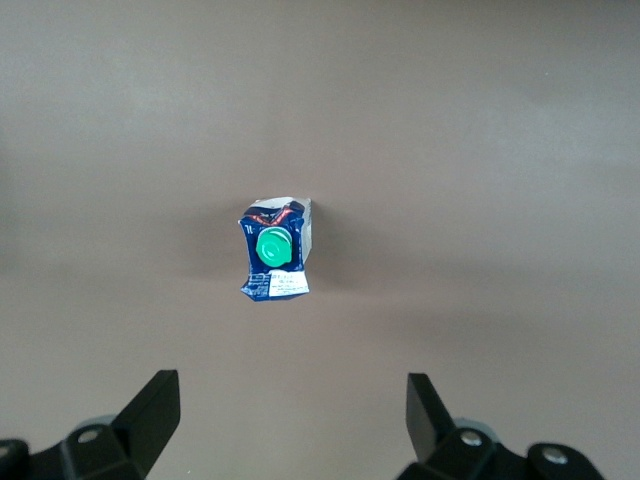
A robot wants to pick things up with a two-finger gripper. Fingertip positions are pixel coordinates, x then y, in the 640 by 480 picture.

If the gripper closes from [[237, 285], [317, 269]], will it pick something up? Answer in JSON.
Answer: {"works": true}

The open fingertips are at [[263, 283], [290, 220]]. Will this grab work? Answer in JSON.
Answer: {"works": false, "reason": "too_narrow"}

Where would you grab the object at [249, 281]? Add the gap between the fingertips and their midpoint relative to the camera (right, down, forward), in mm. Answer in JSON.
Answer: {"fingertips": [[239, 255], [314, 250]], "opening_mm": 72, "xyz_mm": [-43, 11, 369]}

